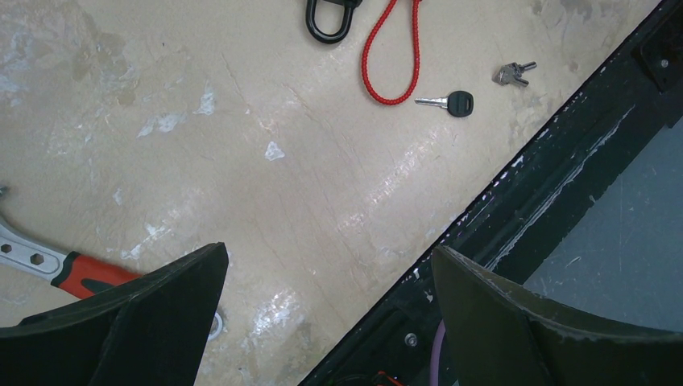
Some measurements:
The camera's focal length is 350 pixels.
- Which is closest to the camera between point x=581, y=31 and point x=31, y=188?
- point x=31, y=188
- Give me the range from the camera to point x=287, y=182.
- 32.0cm
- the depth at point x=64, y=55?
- 26.8cm
